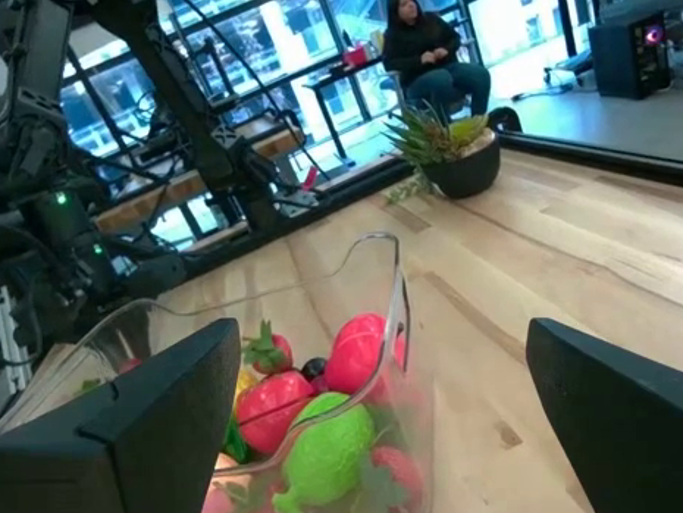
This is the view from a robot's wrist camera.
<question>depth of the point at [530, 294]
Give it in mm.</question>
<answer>The depth is 378 millimetres.</answer>
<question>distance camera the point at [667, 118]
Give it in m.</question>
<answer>That's 2.649 metres.</answer>
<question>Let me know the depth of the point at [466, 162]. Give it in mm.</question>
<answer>The camera is 562 millimetres from the point at [466, 162].</answer>
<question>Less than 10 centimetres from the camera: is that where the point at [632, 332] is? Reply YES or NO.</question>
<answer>NO</answer>
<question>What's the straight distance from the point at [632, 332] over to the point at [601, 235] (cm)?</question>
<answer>About 13.4 centimetres, straight-line.</answer>
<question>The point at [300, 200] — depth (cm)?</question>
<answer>Somewhere near 76.0 centimetres.</answer>
